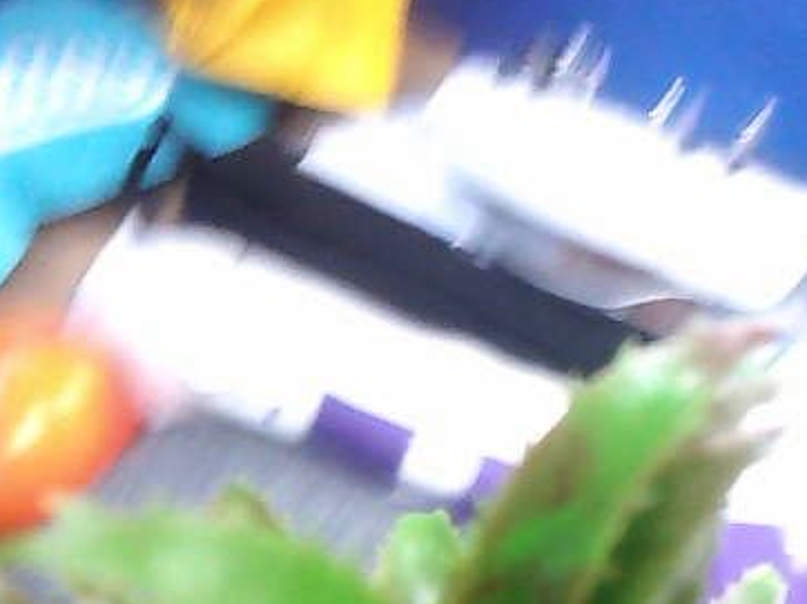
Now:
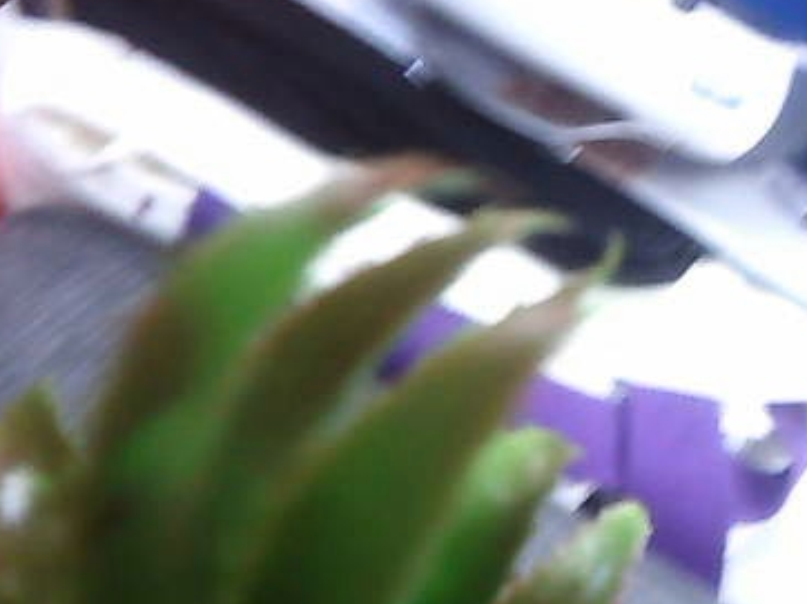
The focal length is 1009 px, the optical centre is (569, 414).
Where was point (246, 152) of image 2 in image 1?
[350, 349]
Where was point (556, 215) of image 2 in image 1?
hidden
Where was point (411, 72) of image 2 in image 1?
[478, 259]
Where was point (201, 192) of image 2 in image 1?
[326, 395]
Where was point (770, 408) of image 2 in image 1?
out of view
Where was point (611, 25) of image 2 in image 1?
[653, 206]
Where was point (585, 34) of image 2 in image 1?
[630, 215]
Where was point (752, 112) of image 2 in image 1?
[784, 268]
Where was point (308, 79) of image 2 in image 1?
[392, 275]
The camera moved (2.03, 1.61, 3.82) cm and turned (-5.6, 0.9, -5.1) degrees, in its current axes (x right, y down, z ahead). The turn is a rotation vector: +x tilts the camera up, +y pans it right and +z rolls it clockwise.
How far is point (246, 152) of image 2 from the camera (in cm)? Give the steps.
In image 1: (350, 349)
Lens distortion: small
With the camera's turn undone = (350, 349) rotated by (5.6, -0.9, 5.1) degrees = (342, 228)
Parallax in x = 342 - 246 = 96 px
Pixels from centre = 342 - 569 = -227 px
Depth = (focal length * move right - pixels from centre * move ahead) / parallax = (1009 * 2.03 - (-227) * 3.82) / 96 = (2048.27 - (-867.14)) / 96 = 2915.41 / 96 = 30.4 cm
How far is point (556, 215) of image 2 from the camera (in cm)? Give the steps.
In image 1: hidden, so can't triangulate
Depth by eye: about 35.5 cm
